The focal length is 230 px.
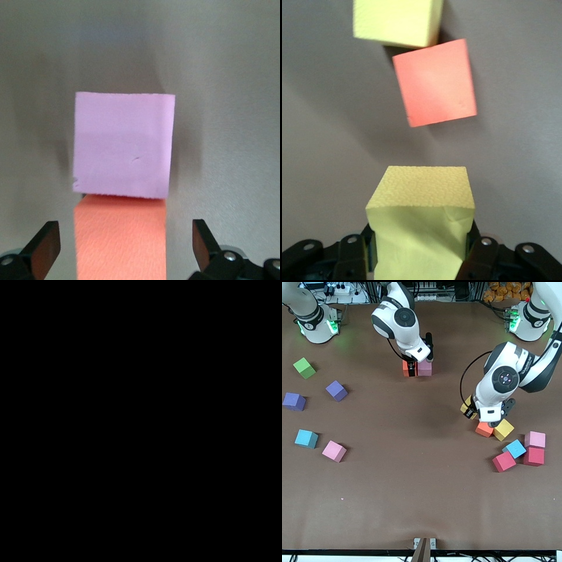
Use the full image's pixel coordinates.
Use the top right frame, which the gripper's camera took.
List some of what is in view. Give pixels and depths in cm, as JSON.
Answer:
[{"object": "orange block", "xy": [435, 81], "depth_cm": 18.8}, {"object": "yellow block", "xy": [419, 222], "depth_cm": 11.9}]

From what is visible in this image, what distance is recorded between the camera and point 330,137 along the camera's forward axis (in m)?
0.29

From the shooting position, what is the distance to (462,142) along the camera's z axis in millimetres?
259

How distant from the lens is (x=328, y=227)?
1.103ft

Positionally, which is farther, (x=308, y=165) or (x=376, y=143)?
(x=308, y=165)

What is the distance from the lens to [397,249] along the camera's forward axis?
0.407 ft

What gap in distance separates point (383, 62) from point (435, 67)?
8.6 centimetres

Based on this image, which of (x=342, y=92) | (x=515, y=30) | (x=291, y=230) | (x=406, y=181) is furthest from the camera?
(x=291, y=230)

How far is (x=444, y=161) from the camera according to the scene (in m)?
0.27

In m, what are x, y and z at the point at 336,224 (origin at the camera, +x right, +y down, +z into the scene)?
(-0.122, 0.121, 0.331)

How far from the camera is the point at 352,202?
31.4 centimetres

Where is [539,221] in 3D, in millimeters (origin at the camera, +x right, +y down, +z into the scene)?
(148, 103, 272)

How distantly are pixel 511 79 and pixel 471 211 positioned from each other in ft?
0.54

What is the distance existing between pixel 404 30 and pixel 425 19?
18mm

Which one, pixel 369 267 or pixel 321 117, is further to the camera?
pixel 321 117

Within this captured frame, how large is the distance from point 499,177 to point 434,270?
0.544ft

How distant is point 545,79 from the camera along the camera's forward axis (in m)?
0.22

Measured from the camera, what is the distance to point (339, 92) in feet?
0.88
